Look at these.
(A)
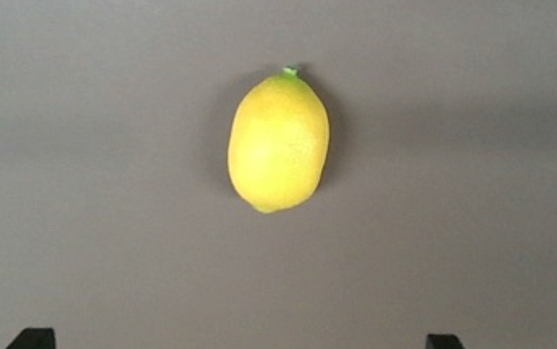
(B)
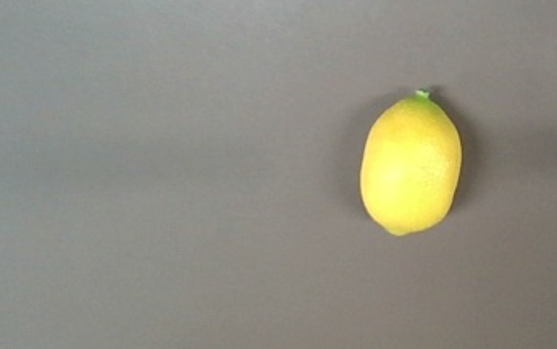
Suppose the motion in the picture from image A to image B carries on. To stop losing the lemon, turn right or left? right
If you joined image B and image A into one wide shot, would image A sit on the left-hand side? no
